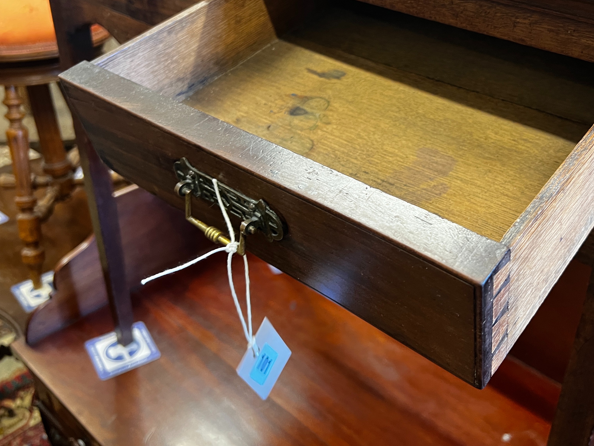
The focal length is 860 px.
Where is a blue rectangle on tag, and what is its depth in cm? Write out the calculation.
Location: (264, 361)
Opposite edges: (256, 393), (273, 327)
Size in the image = √((273 − 256)² + (393 − 327)²) = 68 px
Actual size ≈ 4.3 cm
Depth = focal length × actual size ÷ size in the image = 860 × 4.3 ÷ 68 = 54.4 cm
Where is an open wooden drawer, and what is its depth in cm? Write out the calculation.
Location: (372, 152)
Opposite edges: (65, 73), (591, 224)
Size in the image = √((591 − 65)² + (224 − 73)²) = 547 px
Actual size ≈ 30.8 cm
Depth = focal length × actual size ÷ size in the image = 860 × 30.8 ÷ 547 = 48.4 cm
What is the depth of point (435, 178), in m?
0.472
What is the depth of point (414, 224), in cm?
38.0
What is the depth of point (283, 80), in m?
0.564
